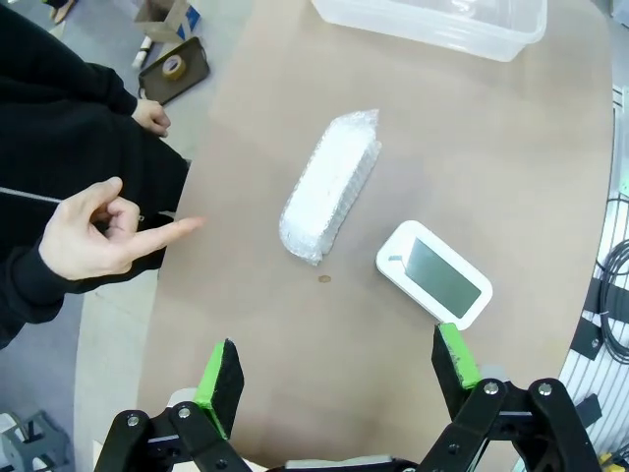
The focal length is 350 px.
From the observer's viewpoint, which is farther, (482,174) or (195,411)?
(482,174)

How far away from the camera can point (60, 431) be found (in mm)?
1468

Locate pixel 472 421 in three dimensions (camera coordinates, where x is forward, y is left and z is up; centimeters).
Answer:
(8.1, -4.0, -4.5)

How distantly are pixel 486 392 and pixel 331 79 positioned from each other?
1.328 ft

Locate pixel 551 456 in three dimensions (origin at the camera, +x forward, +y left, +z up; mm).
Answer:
(70, -63, -56)

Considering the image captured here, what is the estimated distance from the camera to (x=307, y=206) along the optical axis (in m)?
0.342

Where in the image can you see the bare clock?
(434, 276)

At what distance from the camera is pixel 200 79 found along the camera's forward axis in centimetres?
121.7

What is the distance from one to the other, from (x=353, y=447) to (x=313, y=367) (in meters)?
0.121

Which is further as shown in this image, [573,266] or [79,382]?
[79,382]

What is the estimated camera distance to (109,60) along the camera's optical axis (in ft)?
4.361

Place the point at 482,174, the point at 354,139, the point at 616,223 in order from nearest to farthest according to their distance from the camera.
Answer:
1. the point at 354,139
2. the point at 482,174
3. the point at 616,223

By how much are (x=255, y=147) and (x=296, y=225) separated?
0.139 meters

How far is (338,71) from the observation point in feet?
1.322

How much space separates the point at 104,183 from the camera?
10.38 inches

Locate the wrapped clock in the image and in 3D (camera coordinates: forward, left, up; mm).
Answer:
[329,188], at (339, -9, 61)

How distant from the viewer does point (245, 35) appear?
420 millimetres

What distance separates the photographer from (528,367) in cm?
36.9

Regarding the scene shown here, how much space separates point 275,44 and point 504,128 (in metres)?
0.312
